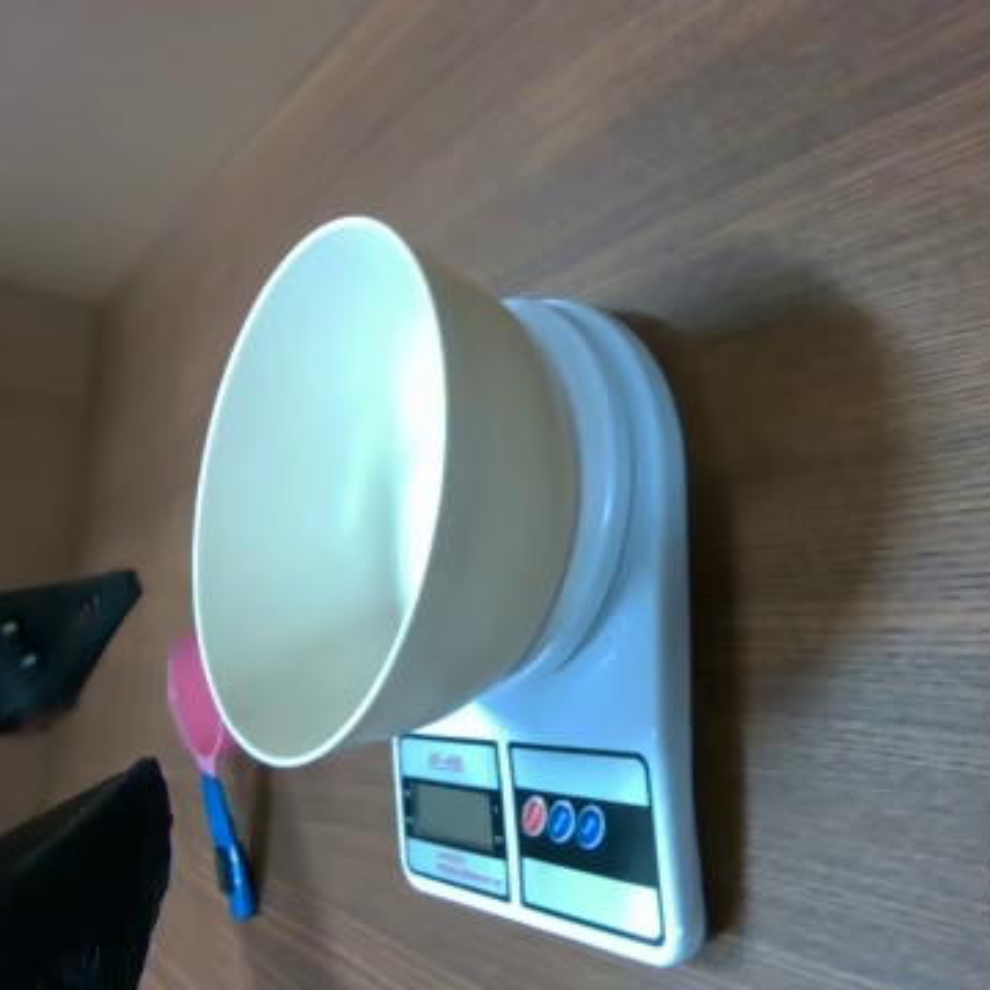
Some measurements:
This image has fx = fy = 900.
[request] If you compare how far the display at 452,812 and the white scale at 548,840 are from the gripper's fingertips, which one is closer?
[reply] The white scale.
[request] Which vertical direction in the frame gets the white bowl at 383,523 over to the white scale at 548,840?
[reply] Down.
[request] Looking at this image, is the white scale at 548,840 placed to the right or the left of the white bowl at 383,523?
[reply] Right.
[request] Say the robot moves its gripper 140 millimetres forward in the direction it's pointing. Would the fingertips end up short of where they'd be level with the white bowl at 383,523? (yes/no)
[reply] Yes.
